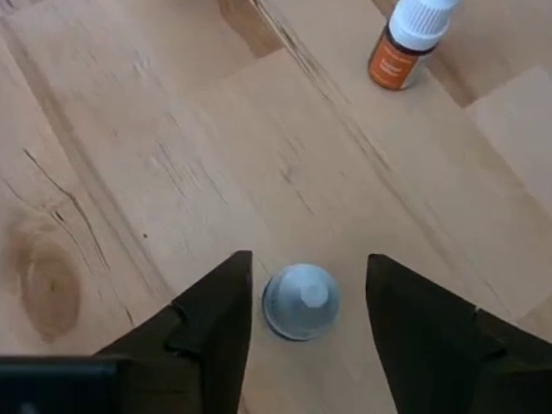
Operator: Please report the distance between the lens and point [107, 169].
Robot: Approximately 5.5 inches.
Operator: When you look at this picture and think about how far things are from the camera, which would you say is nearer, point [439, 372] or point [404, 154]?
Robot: Point [439, 372].
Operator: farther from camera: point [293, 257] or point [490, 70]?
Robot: Point [490, 70].
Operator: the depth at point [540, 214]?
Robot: Approximately 5.7 inches.
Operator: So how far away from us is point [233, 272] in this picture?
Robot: Approximately 3.6 inches.
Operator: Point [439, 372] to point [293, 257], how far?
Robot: Approximately 2.7 inches.
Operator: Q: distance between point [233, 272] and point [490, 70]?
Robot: Approximately 5.4 inches.
